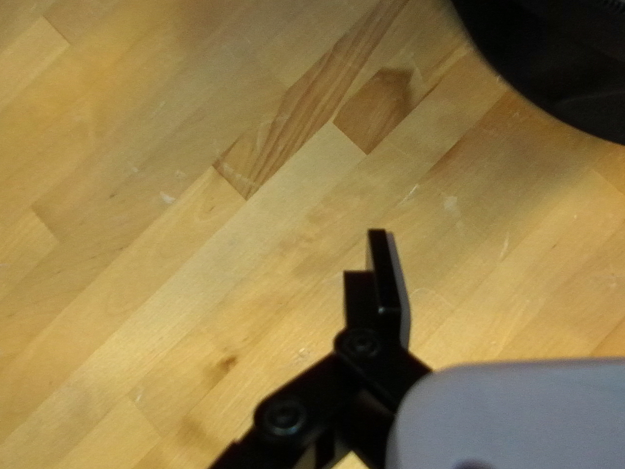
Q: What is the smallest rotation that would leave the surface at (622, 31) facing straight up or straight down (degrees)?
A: Around 85 deg
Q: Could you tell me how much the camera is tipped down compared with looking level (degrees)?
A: Around 79 deg
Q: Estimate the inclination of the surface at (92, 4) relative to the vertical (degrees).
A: Around 90 deg
